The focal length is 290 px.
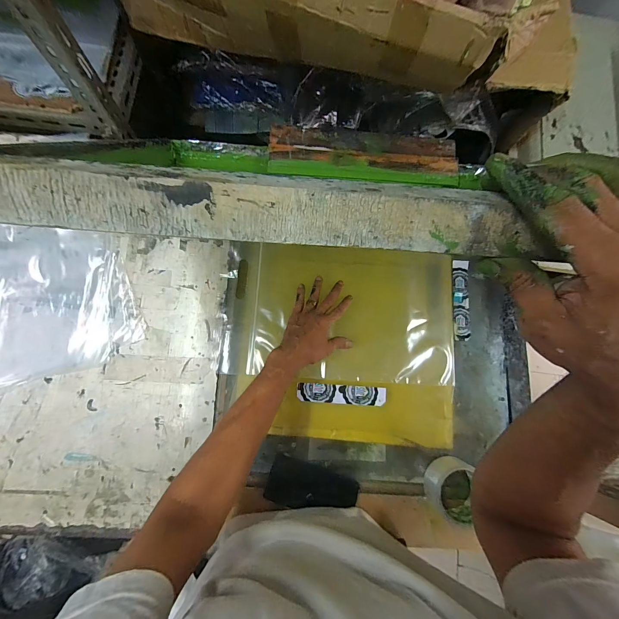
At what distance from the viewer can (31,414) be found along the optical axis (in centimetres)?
49.8

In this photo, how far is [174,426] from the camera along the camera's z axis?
1.663 ft

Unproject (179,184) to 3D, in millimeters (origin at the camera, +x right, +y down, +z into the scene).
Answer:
(-75, -73, 170)

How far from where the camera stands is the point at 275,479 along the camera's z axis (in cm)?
49.4

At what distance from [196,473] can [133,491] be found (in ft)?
0.776

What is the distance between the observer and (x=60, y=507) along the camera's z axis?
47.4 centimetres

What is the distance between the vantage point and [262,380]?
17.09 inches

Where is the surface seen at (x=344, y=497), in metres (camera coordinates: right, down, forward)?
(0.058, 0.313, 0.488)

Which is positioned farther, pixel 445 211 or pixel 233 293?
pixel 233 293

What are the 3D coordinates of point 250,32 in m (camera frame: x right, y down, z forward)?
(-0.091, -0.427, 0.453)

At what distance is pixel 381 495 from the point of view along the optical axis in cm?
49.9

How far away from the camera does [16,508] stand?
467 mm

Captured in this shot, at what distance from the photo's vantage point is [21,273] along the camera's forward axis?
53.8 centimetres

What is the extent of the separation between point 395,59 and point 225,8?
0.252 m

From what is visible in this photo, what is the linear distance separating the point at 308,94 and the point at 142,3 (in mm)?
324

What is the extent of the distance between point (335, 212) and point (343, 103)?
2.143 ft

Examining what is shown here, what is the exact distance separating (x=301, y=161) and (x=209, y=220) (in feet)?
1.295

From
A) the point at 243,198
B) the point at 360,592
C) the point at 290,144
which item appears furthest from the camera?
the point at 290,144

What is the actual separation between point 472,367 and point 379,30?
21.42 inches

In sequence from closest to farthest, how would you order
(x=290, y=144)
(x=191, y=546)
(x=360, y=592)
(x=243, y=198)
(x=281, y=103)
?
(x=243, y=198) → (x=360, y=592) → (x=191, y=546) → (x=290, y=144) → (x=281, y=103)

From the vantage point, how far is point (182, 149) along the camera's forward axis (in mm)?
536

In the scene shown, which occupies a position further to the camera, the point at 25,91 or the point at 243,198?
the point at 25,91

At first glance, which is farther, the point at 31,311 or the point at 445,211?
the point at 31,311
